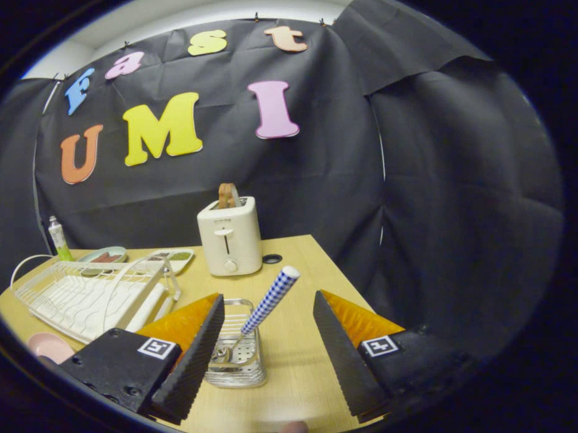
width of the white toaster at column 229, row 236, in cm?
12.3 centimetres, roughly.
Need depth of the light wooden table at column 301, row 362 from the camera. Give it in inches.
Roughly 6.6 inches from the viewpoint.
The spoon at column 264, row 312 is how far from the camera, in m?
It's roughly 0.135 metres from the lens.
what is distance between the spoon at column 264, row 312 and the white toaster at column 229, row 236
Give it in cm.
I'd say 26.9 centimetres.
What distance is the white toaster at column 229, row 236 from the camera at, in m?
Close to 0.390 metres.
